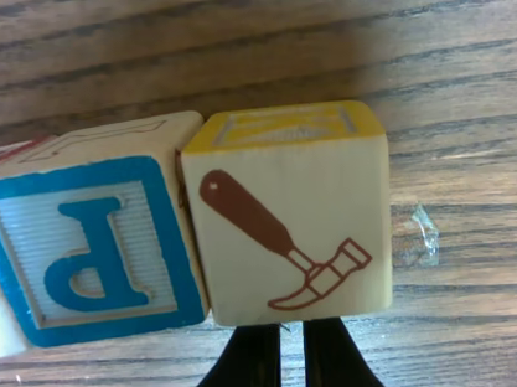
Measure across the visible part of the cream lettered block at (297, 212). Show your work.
Actual size ≈ 2.9 cm
Endpoints: (194, 222), (388, 204)
Size in the image = √((388 - 194)² + (222 - 204)²) = 195 px
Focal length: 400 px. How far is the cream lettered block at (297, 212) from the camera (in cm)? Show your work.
Distance from the camera = focal length · actual size / size in the image = 400 · 2.9 / 195 = 5.9 cm
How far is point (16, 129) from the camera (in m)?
0.084
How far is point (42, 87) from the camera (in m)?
0.082
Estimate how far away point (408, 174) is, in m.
0.091
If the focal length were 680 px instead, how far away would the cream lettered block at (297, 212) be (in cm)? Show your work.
Distance from the camera = focal length · actual size / size in the image = 680 · 2.9 / 195 = 10.1 cm
